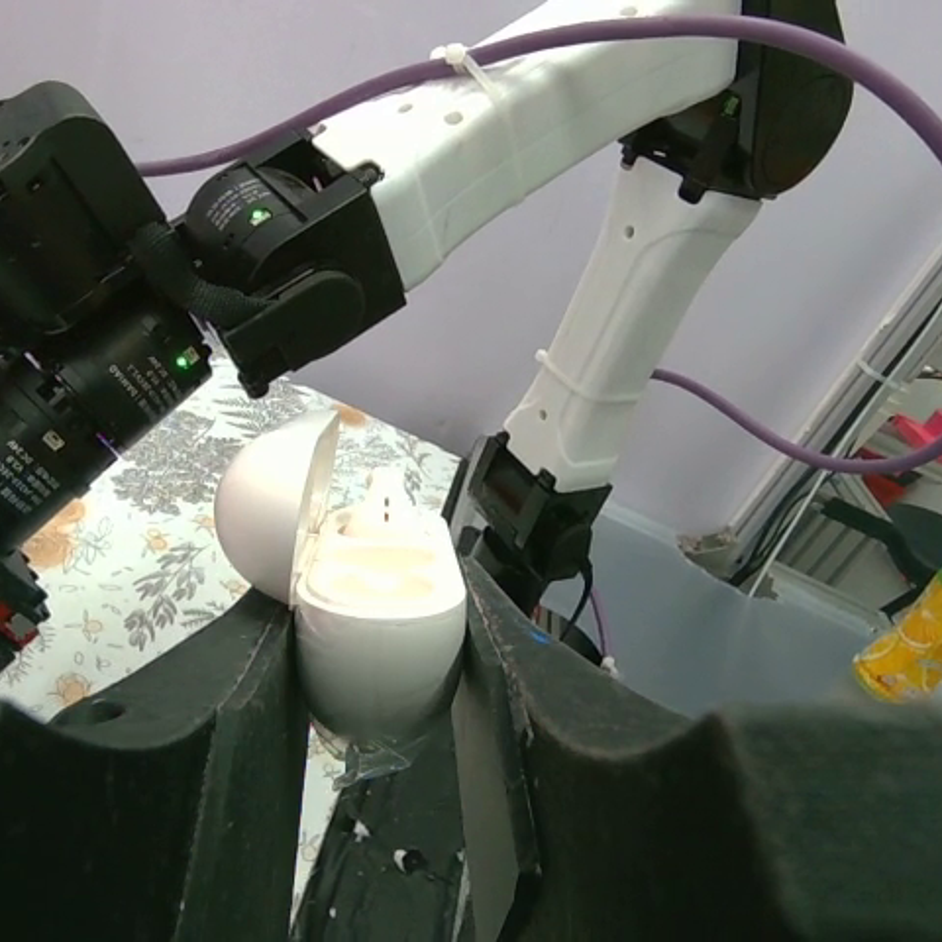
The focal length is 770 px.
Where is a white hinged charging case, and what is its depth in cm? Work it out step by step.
Position in the image: (371, 579)
Opposite edges: (275, 430), (433, 717)
Apparent size = √((433 − 275)² + (717 − 430)²) = 328 px
Physical size ≈ 5.1 cm
Distance from the camera = focal length × physical size / apparent size = 770 × 5.1 / 328 = 12.0 cm
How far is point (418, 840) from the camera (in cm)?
41.1
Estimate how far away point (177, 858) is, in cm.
6.1
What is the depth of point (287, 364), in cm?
29.0
